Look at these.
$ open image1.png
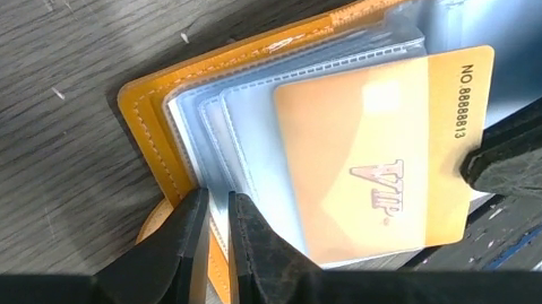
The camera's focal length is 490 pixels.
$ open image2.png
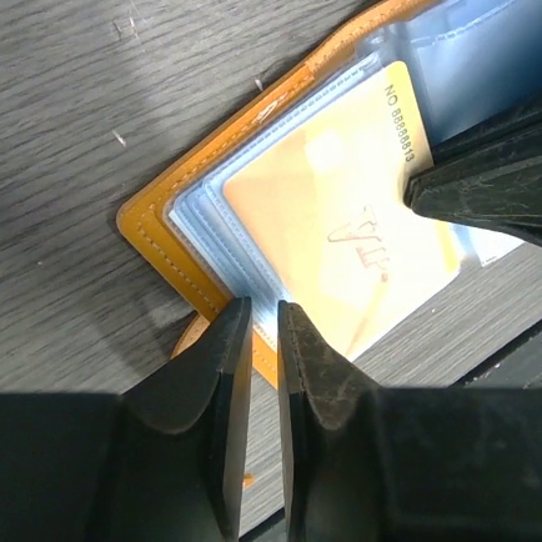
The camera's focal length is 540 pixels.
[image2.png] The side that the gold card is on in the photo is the right.
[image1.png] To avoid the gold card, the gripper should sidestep left.
